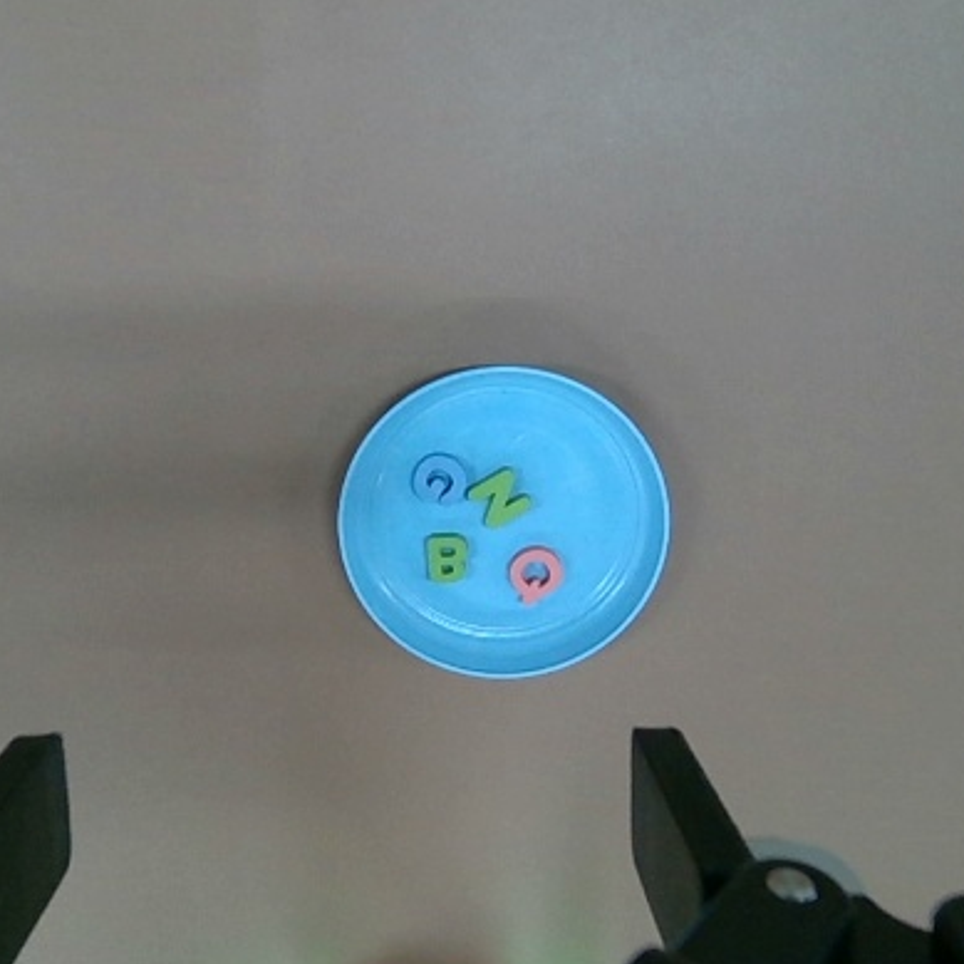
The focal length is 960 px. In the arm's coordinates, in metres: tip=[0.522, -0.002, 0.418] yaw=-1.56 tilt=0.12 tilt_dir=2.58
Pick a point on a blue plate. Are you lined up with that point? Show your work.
Blue plate: pixel (501, 499)
Going straight down, the gripper lands at: (430, 347)
Error right in the picture: about 0.043 m
Error up in the picture: about -0.092 m
Picture right, in the arm's axes = (cos(yaw), sin(yaw)) = (cos(-1.56), sin(-1.56)) = (0.011, -1.000)
Picture up, in the arm's axes = (-sin(yaw), cos(yaw)) = (1.000, 0.011)
Move = error right * picture right + error up * picture up = 0.043 * (0.011, -1.000) + (-0.092) * (1.000, 0.011) = (-0.092, -0.044) m
New position = tip + move = (0.522, -0.002) + (-0.092, -0.044) = (0.430, -0.046) m
Length of the move = sqrt((-0.092)^2 + (-0.044)^2) = 0.102 m
Lined up (within 0.02 m)? 0.102 >= 0.02, so no
